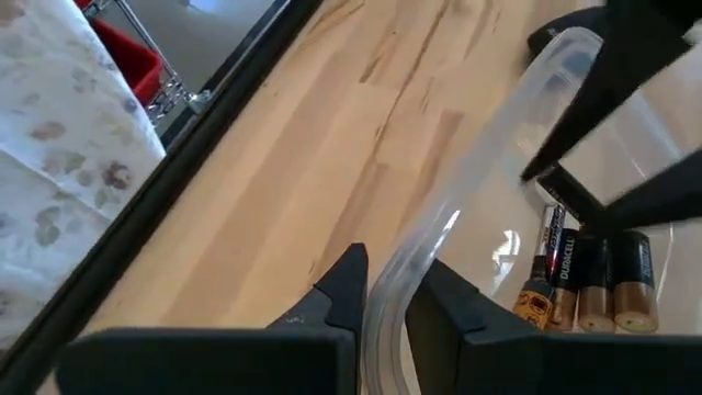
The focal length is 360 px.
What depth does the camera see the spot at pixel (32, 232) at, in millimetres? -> 983
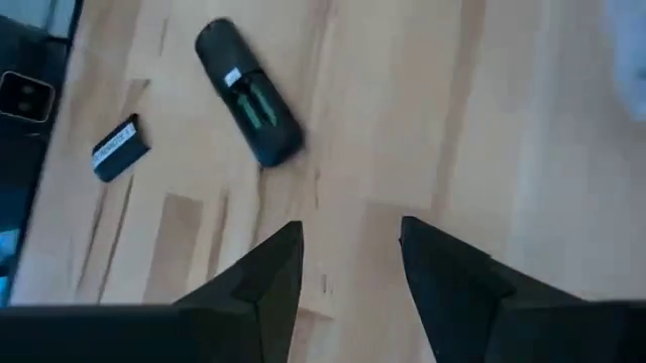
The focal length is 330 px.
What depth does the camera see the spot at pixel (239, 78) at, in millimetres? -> 247
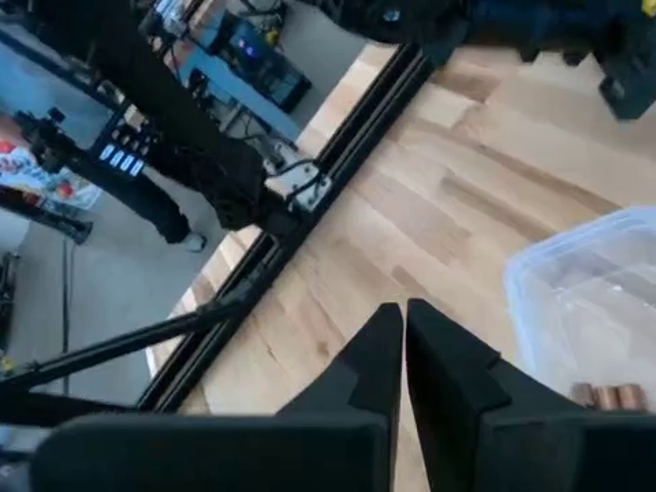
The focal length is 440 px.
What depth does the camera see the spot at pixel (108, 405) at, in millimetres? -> 617
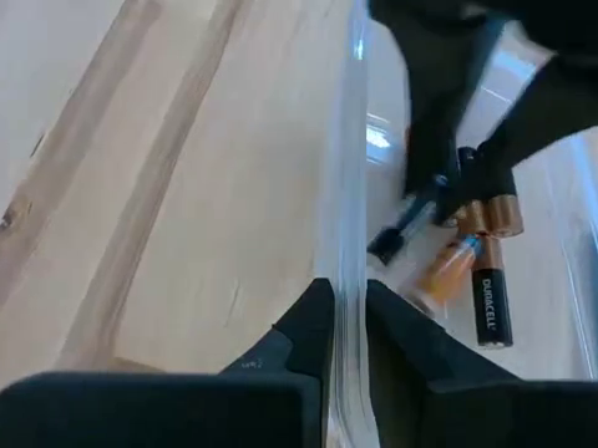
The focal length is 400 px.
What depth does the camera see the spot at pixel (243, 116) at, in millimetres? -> 203
